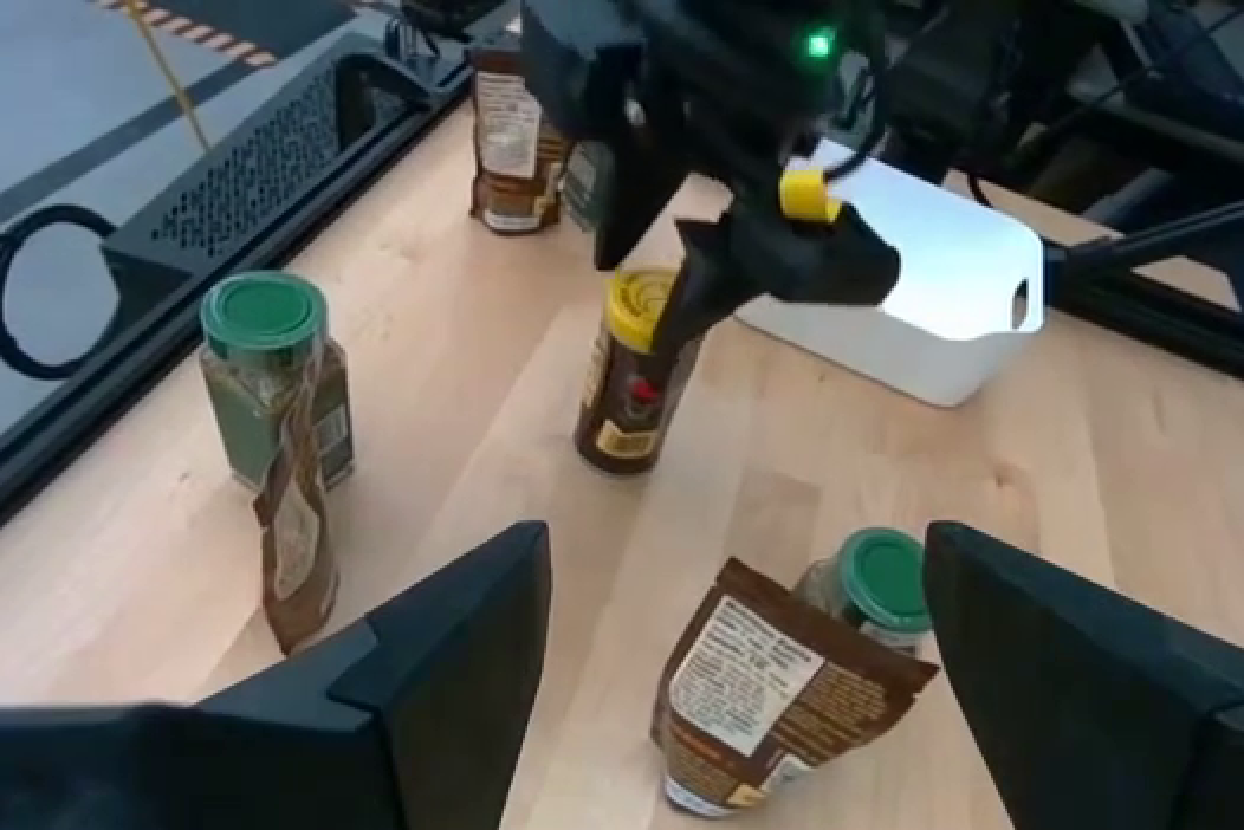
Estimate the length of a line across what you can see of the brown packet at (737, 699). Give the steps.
Real size ~ 7.0 cm
Edges: (666, 661), (839, 754)
Size in the image = sqrt((839 - 666)**2 + (754 - 661)**2) = 196 px
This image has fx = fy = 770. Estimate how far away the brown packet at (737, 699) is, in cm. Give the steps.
Depth = focal length * real size / size in the image = 770 * 7.0 / 196 = 27.5 cm
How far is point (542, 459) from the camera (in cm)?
41.3
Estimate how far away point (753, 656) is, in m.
0.267
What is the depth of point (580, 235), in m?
0.546
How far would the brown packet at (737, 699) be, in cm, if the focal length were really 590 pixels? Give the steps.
Depth = focal length * real size / size in the image = 590 * 7.0 / 196 = 21.1 cm
